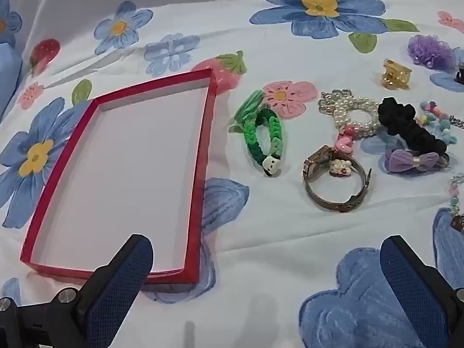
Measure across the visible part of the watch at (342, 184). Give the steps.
Physical size: about 6.0 cm
Endpoints: (303, 166), (365, 195)
Size in pixels = sqrt((365 - 303)^2 + (195 - 166)^2) = 68 px
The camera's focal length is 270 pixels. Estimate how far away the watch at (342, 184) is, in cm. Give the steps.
Depth = focal length * physical size / size in pixels = 270 * 6.0 / 68 = 23.8 cm
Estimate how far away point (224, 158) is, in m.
0.281
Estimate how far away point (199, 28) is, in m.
0.466
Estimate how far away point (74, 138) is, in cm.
31.8
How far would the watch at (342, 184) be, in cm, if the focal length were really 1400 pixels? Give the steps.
Depth = focal length * physical size / size in pixels = 1400 * 6.0 / 68 = 123.5 cm
